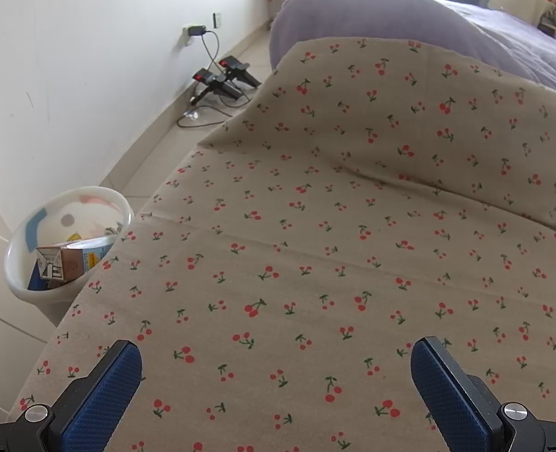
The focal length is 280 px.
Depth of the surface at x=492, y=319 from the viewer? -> 22.1 cm
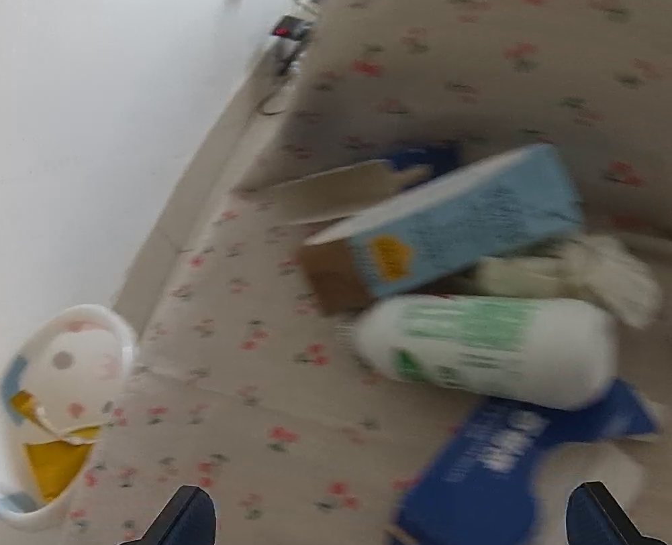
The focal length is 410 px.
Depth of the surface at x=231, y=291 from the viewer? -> 28.9 cm
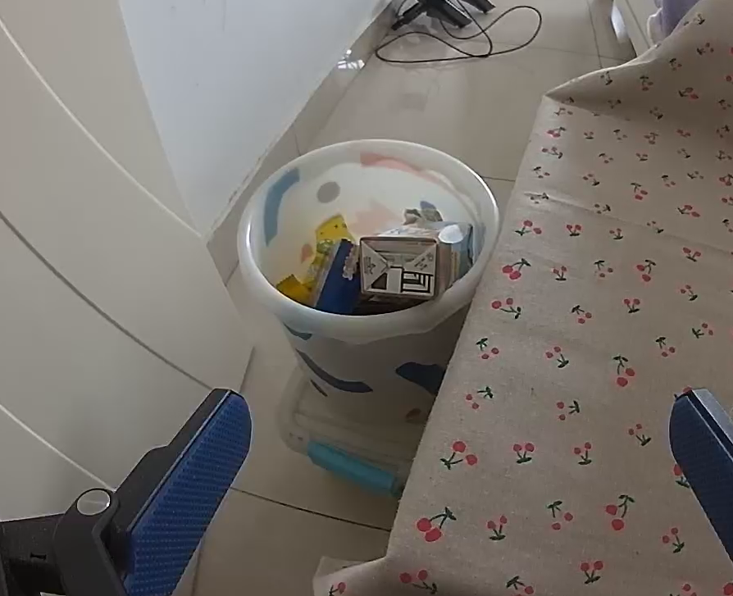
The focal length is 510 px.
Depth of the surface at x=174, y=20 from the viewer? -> 51.8 cm
